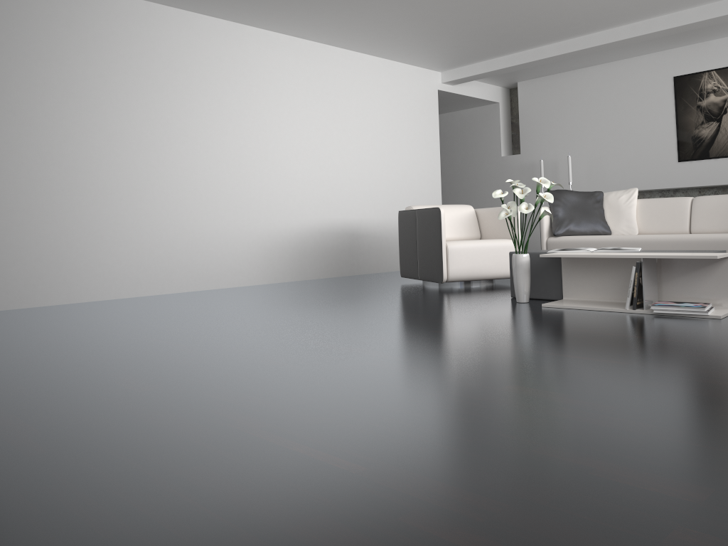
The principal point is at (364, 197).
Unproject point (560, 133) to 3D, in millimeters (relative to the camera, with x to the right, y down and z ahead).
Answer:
(2616, -859, 8330)

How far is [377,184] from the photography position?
7169 millimetres

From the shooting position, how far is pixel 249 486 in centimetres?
123

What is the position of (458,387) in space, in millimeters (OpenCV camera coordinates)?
(294, 589, 1940)

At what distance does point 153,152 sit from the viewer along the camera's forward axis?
17.4ft

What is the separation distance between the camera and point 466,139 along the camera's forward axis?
9.43m

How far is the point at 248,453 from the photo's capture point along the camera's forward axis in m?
1.42

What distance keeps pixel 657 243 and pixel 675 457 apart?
413 cm

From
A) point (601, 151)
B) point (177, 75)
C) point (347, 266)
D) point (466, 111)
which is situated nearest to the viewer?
point (177, 75)

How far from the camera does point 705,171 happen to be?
23.1 ft

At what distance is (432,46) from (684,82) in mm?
2972

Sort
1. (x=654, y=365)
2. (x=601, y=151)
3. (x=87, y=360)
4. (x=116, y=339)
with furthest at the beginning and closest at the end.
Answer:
(x=601, y=151), (x=116, y=339), (x=87, y=360), (x=654, y=365)

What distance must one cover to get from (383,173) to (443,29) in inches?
70.3

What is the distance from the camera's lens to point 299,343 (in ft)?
9.19

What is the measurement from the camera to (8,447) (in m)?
1.51

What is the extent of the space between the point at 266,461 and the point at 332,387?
64 centimetres

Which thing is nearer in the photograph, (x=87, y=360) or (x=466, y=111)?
(x=87, y=360)

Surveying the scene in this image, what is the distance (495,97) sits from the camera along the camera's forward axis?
8.96 meters

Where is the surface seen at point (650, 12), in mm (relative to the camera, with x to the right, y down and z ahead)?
(2761, -1785, 6024)

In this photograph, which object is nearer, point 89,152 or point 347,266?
point 89,152

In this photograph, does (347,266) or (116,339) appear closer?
(116,339)

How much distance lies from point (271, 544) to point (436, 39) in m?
6.18

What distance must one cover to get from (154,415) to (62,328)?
2.07 metres
